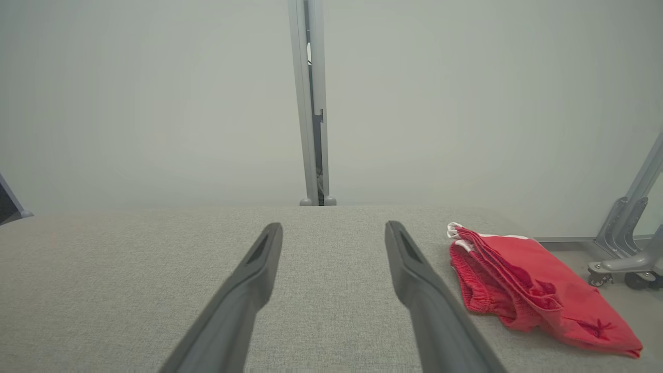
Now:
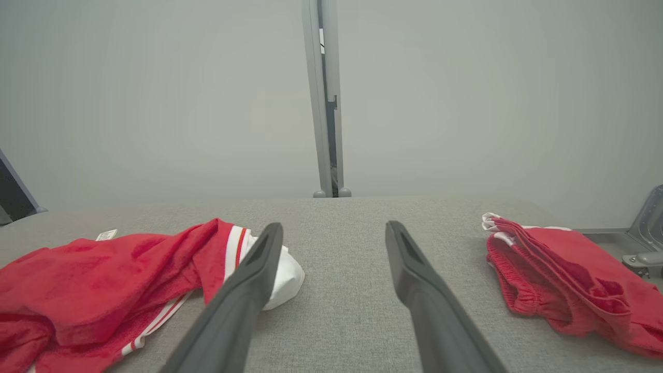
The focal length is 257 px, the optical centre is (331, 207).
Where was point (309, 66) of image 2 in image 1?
[297, 81]
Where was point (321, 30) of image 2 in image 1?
[308, 44]
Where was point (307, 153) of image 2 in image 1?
[295, 162]
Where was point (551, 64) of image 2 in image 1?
[520, 86]
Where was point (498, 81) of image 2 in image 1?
[472, 100]
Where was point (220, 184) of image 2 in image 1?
[209, 190]
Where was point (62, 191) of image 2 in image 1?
[48, 195]
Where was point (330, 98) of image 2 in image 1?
[317, 111]
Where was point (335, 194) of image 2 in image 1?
[321, 201]
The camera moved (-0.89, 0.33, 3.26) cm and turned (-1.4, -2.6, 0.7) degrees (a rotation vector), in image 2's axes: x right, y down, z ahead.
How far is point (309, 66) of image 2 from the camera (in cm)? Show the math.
In image 1: (297, 81)
Lens distortion: small
With the camera's turn undone = (297, 81) rotated by (1.4, 2.6, -0.7) degrees = (307, 74)
Shift in y = 74 − 66 = 8 px, too small to triangulate
Depth ≈ 61.1 cm
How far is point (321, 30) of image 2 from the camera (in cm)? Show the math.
In image 1: (308, 44)
Lens distortion: small
With the camera's turn undone = (308, 44) rotated by (1.4, 2.6, -0.7) degrees = (317, 36)
Shift in y = 36 − 30 = 6 px, too small to triangulate
Depth ≈ 58.1 cm
